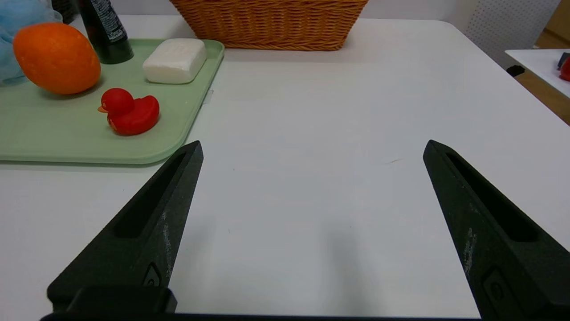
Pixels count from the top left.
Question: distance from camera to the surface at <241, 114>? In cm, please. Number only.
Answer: 30.4

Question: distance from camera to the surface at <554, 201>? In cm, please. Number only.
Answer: 22.8

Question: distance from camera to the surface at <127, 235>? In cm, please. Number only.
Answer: 8.1

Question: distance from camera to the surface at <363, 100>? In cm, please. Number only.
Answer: 33.2

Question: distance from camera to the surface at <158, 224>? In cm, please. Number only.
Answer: 8.2

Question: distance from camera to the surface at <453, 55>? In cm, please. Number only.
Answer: 44.9

